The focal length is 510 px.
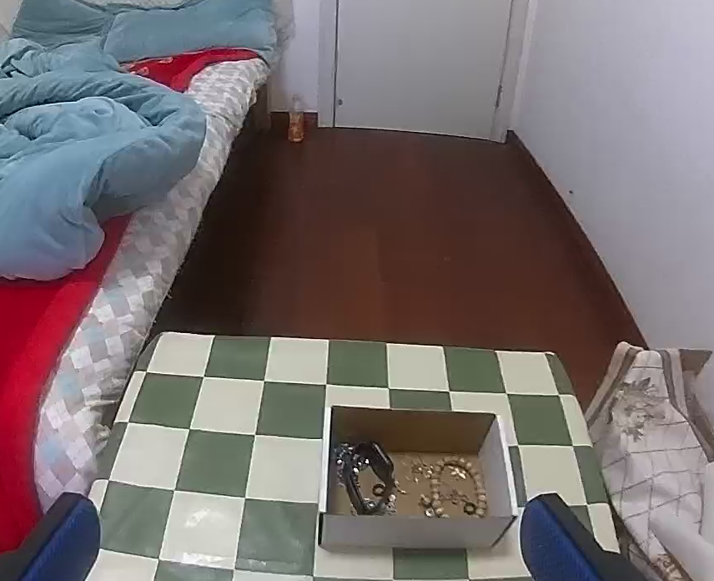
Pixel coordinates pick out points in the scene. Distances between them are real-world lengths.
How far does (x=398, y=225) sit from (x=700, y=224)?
3.334 feet

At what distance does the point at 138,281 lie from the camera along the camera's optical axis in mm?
742

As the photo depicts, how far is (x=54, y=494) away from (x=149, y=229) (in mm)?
493

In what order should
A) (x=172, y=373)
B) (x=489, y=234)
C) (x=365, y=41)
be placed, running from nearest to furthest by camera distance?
(x=172, y=373) → (x=489, y=234) → (x=365, y=41)

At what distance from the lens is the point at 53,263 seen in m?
0.63

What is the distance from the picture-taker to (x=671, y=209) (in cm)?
118.9

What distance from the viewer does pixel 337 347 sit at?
0.67m

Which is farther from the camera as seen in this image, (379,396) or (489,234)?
(489,234)

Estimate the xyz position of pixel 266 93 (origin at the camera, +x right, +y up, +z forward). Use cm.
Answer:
(-41.3, 95.6, 230.5)

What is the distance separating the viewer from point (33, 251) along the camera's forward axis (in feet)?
1.98

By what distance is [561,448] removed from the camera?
0.56 meters

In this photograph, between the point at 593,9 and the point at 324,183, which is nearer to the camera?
the point at 593,9

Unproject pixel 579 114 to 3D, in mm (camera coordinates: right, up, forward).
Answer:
(846, 677, 1733)

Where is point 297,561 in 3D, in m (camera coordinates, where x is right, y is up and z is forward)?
(-0.053, -0.257, 0.436)

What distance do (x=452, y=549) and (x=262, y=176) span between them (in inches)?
69.94

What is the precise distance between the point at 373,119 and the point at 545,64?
0.89 m

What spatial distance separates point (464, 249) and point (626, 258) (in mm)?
546

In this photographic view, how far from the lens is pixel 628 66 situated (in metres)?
1.35

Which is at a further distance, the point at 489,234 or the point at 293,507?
the point at 489,234

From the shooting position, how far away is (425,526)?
1.383ft

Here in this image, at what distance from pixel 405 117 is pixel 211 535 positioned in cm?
232.1

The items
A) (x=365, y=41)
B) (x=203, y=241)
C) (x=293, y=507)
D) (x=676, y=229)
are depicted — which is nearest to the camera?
(x=293, y=507)

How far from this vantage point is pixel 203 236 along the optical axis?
5.408 feet
